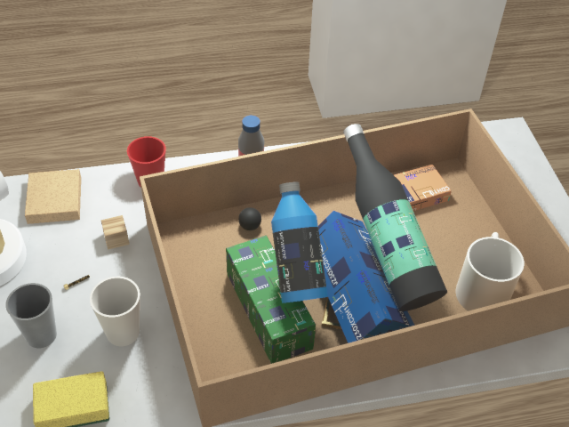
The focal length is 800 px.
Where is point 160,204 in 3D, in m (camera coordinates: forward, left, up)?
(1.355, 0.210, 0.016)

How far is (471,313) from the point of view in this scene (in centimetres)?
114.1

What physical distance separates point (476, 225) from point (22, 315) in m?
0.772

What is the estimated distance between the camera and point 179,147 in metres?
2.835

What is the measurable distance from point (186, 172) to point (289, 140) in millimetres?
1576

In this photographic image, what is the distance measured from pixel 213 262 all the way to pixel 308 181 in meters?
0.234

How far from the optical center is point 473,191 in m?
1.460

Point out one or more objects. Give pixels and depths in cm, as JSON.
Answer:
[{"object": "box", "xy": [53, 197], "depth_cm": 139.5}, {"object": "cup", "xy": [116, 302], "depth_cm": 123.0}]

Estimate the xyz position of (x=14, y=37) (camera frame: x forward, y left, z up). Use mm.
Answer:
(3222, 1087, 708)

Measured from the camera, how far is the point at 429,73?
2.887 metres

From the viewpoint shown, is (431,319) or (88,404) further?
(431,319)

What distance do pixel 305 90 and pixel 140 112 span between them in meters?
0.630

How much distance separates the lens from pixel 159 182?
1.316m

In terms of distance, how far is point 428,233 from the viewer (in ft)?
4.563

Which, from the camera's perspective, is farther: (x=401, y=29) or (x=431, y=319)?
(x=401, y=29)

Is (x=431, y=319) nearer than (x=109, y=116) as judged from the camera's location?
Yes

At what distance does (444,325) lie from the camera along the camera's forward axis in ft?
3.737

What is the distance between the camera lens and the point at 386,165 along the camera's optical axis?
1466mm
